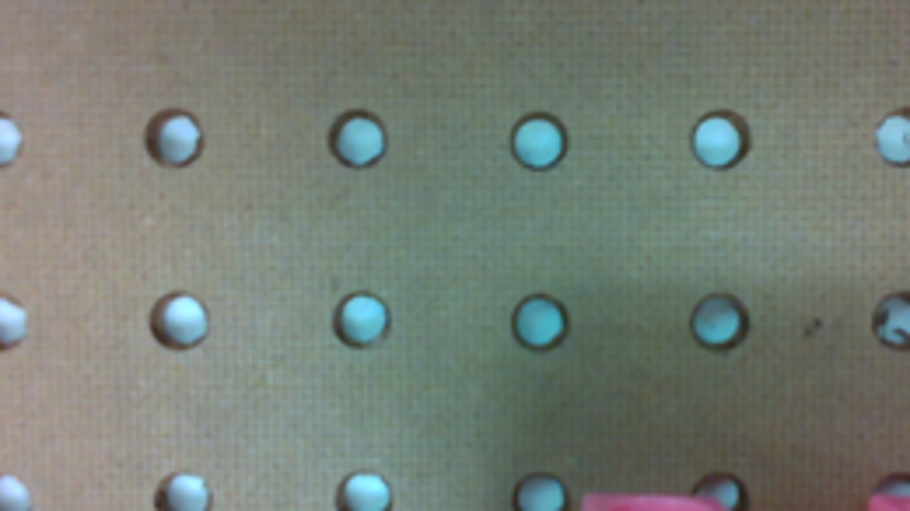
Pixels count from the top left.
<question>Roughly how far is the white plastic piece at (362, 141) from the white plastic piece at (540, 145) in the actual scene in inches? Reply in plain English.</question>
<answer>distance from the white plastic piece at (362, 141) to the white plastic piece at (540, 145) is roughly 1.0 inches</answer>
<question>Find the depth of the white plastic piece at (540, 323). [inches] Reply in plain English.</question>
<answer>The camera depth at the white plastic piece at (540, 323) is 6.0 inches.</answer>
